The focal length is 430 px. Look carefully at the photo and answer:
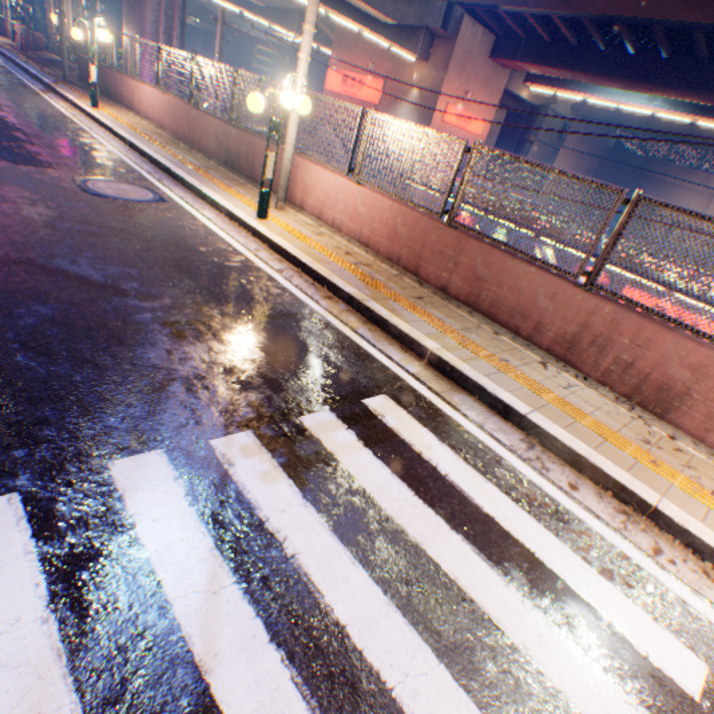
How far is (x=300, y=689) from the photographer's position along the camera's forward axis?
192 centimetres

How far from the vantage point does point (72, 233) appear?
5.93m

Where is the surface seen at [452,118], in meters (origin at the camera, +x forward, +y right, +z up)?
(30.10, 6.59, 16.12)

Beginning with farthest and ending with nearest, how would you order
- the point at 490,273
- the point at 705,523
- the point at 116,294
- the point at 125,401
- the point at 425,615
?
the point at 490,273 → the point at 116,294 → the point at 705,523 → the point at 125,401 → the point at 425,615

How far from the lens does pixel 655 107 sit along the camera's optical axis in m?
27.3

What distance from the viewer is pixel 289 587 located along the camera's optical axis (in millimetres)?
2345

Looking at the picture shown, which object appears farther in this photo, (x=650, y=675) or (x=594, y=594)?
(x=594, y=594)

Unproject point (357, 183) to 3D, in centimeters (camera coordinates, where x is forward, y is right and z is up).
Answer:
(870, 4, 338)

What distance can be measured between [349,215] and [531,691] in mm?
8202

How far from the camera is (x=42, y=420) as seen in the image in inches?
117

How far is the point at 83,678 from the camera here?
69.8 inches

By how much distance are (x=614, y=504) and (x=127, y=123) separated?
1642cm

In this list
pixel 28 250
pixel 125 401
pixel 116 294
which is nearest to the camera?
pixel 125 401

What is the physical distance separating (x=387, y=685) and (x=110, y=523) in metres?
1.74

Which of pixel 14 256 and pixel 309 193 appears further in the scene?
pixel 309 193

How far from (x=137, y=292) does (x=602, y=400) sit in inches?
226

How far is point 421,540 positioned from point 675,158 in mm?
51497

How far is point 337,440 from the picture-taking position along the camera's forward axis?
11.8 feet

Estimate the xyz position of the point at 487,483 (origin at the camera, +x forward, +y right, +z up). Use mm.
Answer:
(3604, 1137, -1105)

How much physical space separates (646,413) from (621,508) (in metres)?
2.04

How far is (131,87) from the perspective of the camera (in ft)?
53.8

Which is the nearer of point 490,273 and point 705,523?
point 705,523

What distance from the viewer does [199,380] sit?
12.6 feet
